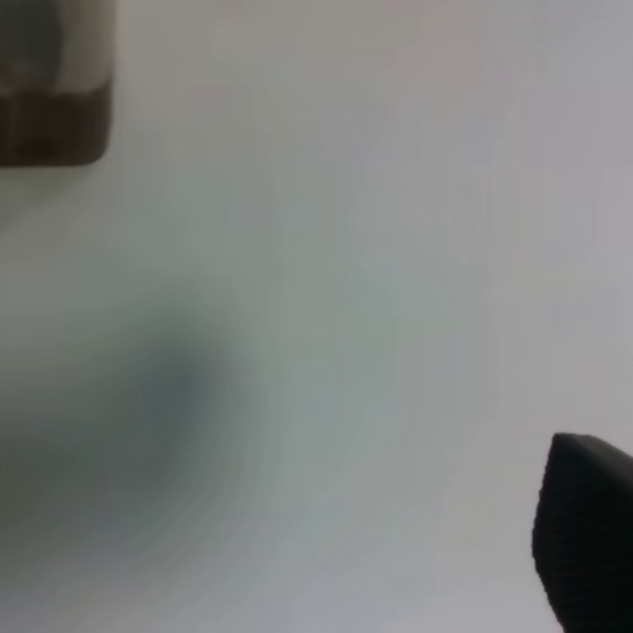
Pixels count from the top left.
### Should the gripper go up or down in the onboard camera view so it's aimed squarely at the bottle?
Up.

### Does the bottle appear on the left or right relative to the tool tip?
Left.

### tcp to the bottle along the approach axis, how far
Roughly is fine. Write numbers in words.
Seventy-five millimetres.

